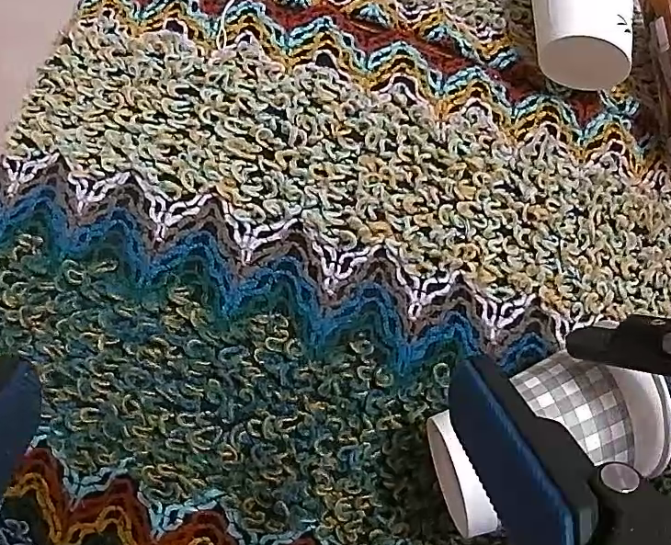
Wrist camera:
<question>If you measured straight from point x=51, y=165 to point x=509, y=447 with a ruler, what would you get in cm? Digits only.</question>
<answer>24.6</answer>
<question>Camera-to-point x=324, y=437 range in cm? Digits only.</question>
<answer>23.5</answer>
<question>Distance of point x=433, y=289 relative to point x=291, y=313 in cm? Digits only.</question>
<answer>6.5</answer>
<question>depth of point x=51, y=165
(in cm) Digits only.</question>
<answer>25.1</answer>
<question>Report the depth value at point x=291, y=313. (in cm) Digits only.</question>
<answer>24.7</answer>
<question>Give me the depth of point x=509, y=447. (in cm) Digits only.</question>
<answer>9.5</answer>
